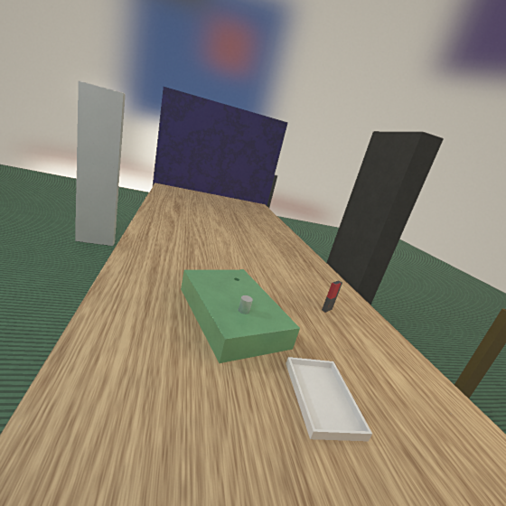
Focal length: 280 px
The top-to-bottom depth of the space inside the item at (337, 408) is 0.9 centimetres.
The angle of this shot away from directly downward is 70°.
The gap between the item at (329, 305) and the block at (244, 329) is 14.3 centimetres.
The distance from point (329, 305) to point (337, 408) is 25.4 centimetres.
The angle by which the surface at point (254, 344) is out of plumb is 0°.
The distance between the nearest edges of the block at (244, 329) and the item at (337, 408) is 2.5 centimetres.
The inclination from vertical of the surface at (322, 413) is 90°.
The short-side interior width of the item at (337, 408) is 6.8 centimetres.
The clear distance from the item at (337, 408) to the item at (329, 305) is 17.0 centimetres.
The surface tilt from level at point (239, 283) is 3°.
